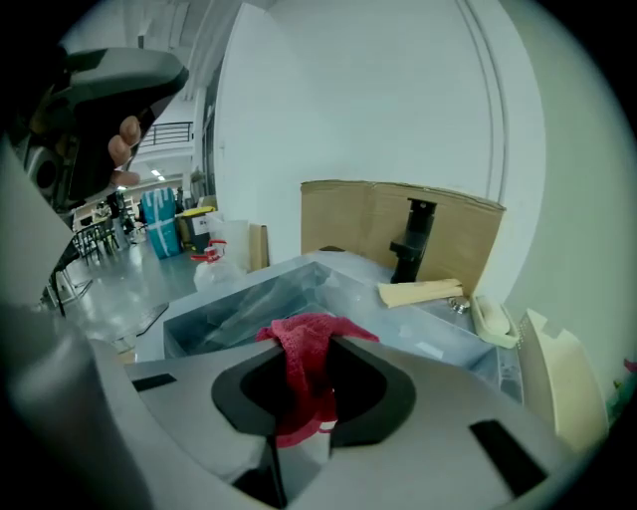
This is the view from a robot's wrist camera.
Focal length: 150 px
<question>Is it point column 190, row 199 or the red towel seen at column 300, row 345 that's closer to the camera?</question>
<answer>red towel seen at column 300, row 345</answer>
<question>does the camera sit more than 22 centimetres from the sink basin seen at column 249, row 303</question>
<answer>yes</answer>
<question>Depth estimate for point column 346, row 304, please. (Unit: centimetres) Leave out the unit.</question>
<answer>34.1</answer>
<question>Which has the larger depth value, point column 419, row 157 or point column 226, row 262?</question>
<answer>point column 226, row 262</answer>
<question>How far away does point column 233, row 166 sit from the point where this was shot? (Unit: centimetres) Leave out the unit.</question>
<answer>104.9</answer>
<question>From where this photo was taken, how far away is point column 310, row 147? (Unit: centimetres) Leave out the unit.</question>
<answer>49.3</answer>
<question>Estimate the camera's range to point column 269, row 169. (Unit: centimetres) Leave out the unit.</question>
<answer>70.5</answer>
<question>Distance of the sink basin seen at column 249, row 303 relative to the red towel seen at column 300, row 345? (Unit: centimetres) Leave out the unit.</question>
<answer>23.3</answer>
